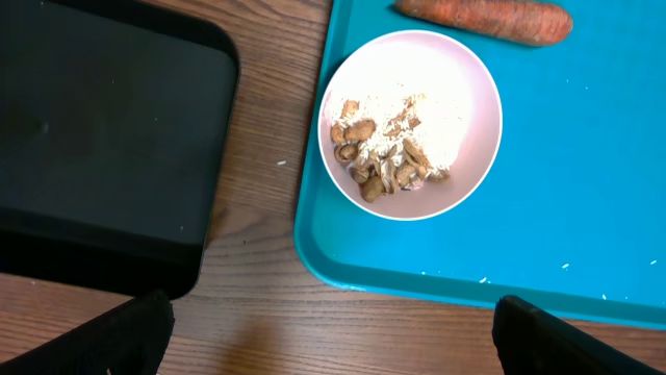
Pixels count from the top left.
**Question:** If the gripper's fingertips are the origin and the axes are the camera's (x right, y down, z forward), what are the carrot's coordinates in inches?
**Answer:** (5.3, -5.8, 5.2)

